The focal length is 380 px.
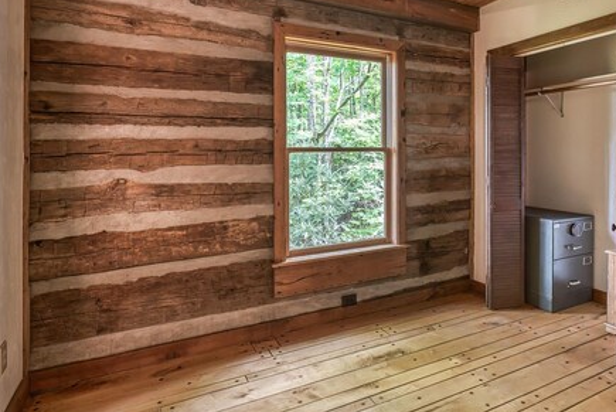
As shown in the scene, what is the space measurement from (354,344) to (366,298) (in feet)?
1.83

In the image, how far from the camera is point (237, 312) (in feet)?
9.47

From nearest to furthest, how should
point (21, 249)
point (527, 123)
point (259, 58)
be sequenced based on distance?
point (21, 249) < point (259, 58) < point (527, 123)

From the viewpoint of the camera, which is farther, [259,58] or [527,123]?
[527,123]

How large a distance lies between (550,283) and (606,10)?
2.21m

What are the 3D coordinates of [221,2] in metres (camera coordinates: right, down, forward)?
(-0.60, -1.44, 2.59)

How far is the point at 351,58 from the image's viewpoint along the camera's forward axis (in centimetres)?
315

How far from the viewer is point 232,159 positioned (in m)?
2.74

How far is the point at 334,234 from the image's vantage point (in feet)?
10.7

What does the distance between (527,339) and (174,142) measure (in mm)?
2900

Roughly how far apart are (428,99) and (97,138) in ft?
8.81

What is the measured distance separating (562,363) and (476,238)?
1.42 metres

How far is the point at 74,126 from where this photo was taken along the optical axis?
233cm

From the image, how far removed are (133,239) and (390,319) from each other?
6.83 ft

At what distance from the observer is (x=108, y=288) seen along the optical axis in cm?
252

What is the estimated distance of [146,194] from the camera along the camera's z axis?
254 cm

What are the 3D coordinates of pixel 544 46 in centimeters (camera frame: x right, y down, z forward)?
(194, -131, 291)

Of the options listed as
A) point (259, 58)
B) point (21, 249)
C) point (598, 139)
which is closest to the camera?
point (21, 249)

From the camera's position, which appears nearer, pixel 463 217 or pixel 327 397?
pixel 327 397

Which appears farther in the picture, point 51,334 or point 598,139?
point 598,139

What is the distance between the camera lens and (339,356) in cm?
272

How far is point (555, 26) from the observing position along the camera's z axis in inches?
111

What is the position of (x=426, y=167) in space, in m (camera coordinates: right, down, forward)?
(1.11, -0.36, 3.48)
